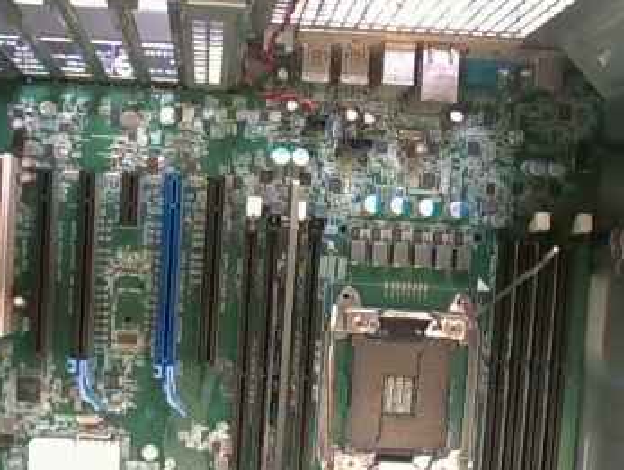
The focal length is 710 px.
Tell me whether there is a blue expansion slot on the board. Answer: Yes, there is.
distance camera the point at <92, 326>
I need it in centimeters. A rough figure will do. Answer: 33 cm
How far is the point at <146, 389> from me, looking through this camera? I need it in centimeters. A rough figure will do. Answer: 33 cm
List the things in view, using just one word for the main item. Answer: Motherboard
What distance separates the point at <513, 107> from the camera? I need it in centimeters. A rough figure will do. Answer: 37 cm
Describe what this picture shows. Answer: A green computer motherboard sits inside a metal case, with an open processor socket, long dark memory slots on both sides of it, and expansion slots on the left.
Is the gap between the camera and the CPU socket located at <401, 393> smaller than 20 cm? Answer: no
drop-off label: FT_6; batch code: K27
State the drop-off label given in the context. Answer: The drop-off label is FT_6.
